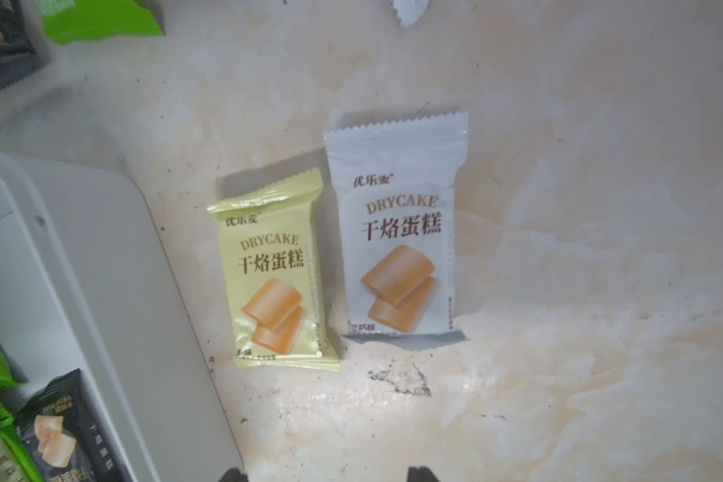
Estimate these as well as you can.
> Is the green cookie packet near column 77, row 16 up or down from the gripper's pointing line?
up
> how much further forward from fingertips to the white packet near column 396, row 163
7 cm
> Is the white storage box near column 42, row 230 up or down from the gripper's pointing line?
up
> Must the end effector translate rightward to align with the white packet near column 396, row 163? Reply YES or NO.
YES
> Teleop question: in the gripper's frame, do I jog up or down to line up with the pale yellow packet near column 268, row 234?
up
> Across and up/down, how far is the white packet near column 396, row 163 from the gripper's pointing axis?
right: 2 cm, up: 7 cm
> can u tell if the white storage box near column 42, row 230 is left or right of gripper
left
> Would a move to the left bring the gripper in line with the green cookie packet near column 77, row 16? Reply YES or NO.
YES
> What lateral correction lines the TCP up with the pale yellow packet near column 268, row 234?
left: 3 cm
